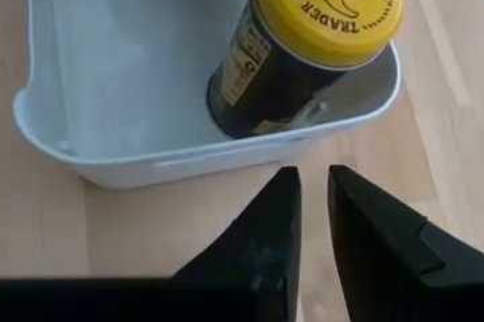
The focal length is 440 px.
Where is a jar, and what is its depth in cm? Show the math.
Position in the image: (324, 8)
Endpoints: (243, 13), (361, 66)
Size in pixels = sqrt((361 - 243)**2 + (66 - 13)**2) = 129 px
Physical size ~ 4.4 cm
Depth = focal length * physical size / size in pixels = 440 * 4.4 / 129 = 15.0 cm
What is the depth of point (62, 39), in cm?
22.5
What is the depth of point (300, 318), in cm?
21.1
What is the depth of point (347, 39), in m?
0.135
